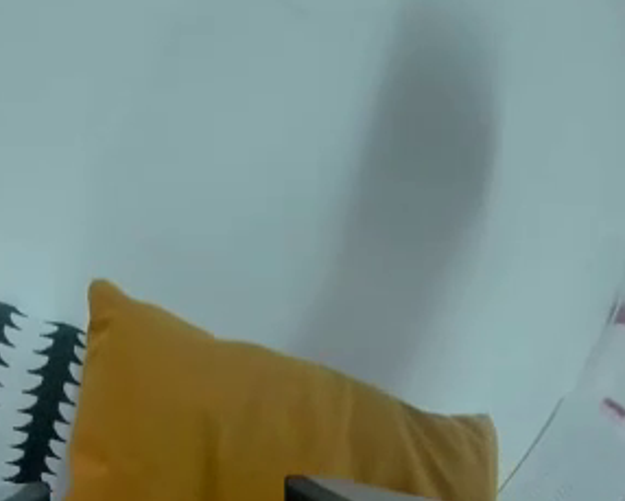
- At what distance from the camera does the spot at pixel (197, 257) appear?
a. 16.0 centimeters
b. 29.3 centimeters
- b.
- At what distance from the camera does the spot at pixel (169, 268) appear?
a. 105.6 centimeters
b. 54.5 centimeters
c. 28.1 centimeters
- c.
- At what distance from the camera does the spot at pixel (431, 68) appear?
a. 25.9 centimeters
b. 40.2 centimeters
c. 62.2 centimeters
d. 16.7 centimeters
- b.
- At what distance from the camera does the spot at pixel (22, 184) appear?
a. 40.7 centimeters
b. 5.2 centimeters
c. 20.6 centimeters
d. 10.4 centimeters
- c.
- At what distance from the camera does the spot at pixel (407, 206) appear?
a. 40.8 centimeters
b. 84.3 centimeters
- a.
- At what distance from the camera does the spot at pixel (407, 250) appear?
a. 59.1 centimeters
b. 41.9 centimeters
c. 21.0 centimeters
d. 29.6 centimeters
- b.
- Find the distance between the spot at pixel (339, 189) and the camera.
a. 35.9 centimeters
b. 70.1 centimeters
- a.
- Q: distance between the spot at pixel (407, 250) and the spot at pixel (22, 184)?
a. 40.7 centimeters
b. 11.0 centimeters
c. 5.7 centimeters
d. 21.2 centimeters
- a.
